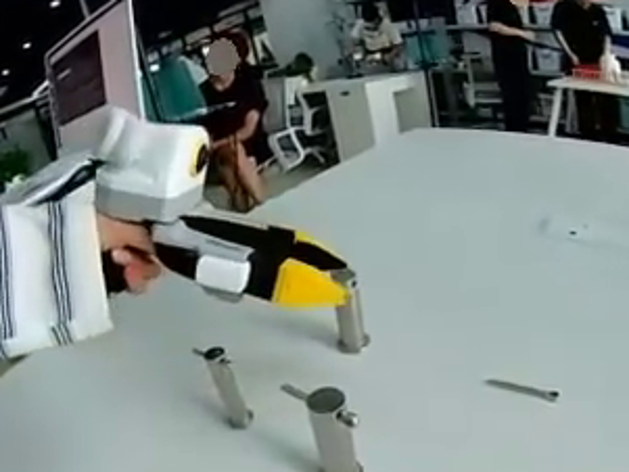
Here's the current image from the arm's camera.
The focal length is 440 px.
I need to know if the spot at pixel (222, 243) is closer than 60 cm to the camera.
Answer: Yes.
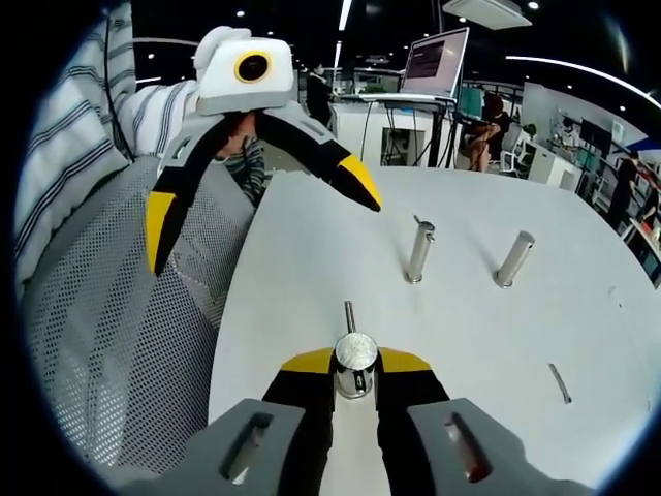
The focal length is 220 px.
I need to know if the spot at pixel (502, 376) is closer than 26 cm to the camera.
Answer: Yes.
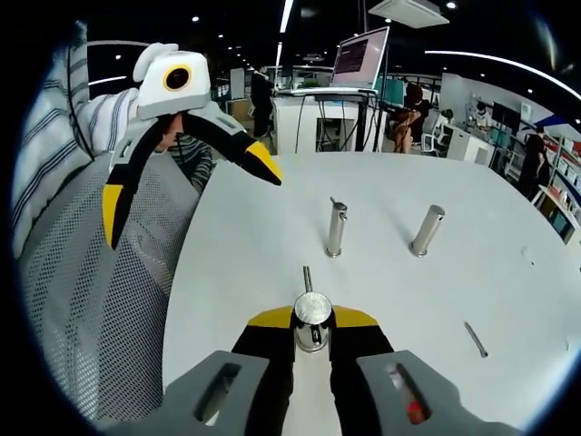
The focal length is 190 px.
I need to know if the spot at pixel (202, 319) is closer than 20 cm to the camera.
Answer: Yes.
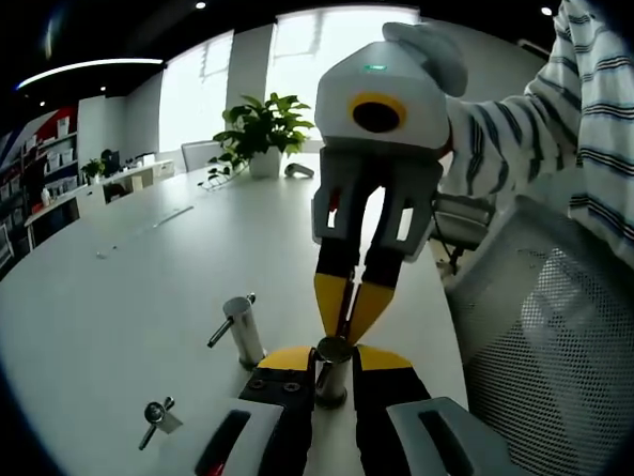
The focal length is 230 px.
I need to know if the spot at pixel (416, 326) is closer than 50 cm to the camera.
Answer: Yes.
